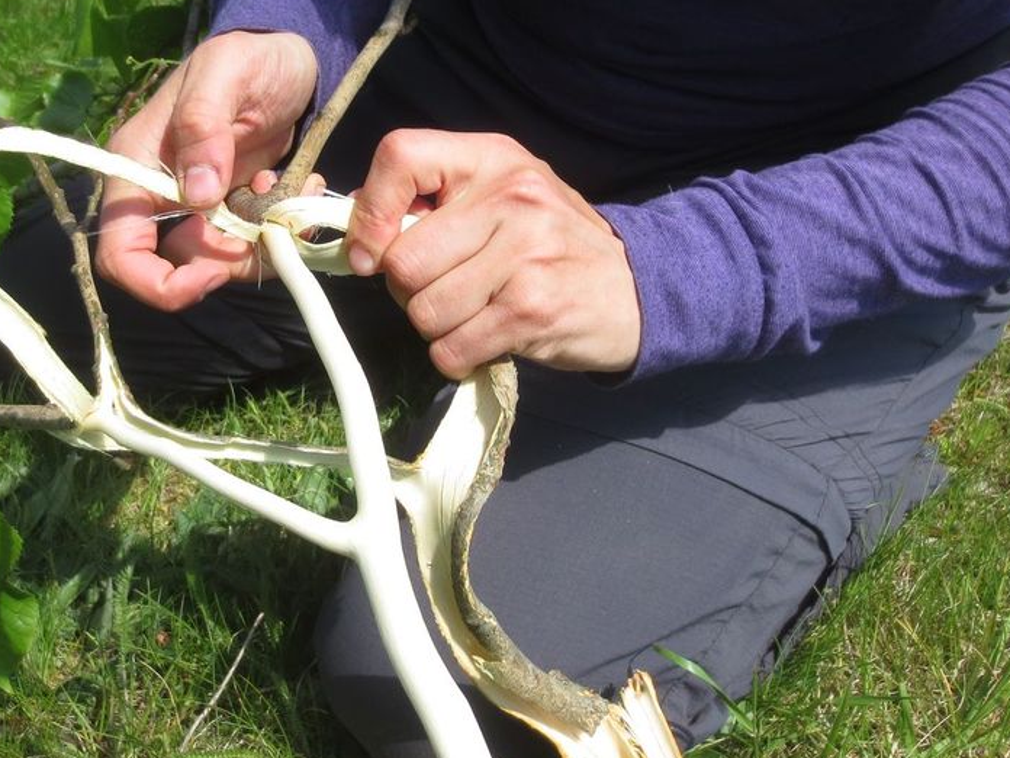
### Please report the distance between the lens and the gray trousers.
Approx. 70.9 cm

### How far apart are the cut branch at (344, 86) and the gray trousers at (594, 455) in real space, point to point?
Approx. 18.1 cm

